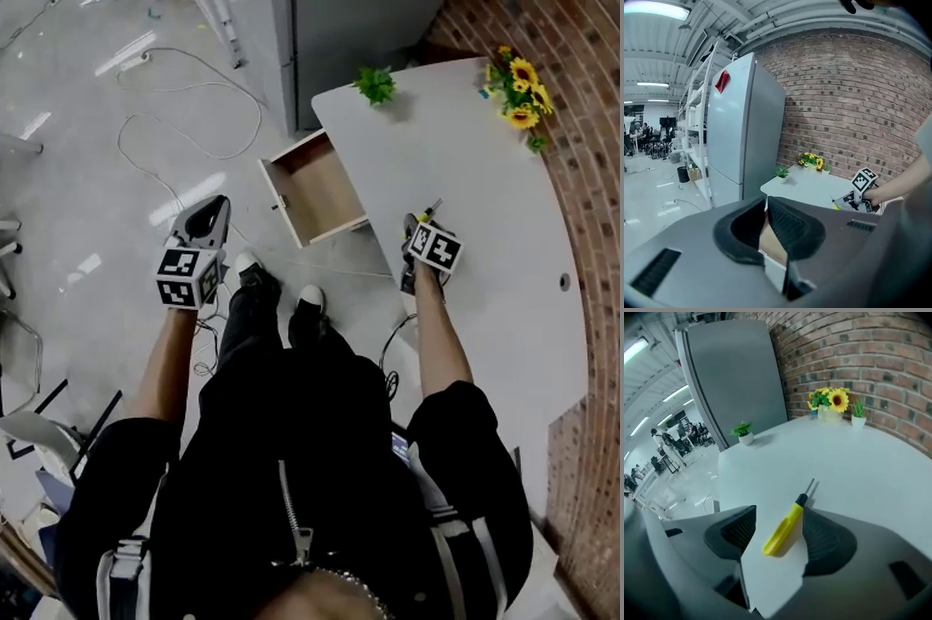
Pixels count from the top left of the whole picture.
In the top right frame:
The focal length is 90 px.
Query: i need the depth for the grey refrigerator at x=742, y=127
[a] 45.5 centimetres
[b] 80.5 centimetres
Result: [a] 45.5 centimetres
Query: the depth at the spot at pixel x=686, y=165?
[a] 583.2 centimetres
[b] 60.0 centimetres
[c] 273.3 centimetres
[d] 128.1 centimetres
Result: [d] 128.1 centimetres
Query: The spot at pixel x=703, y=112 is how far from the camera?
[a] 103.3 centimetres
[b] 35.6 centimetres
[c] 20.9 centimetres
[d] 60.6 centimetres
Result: [d] 60.6 centimetres
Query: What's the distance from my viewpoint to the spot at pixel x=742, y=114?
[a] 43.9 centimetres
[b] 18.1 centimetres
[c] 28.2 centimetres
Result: [a] 43.9 centimetres
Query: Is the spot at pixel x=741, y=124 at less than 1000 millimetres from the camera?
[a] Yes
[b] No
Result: [a] Yes
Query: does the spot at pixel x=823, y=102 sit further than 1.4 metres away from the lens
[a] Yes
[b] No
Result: [b] No
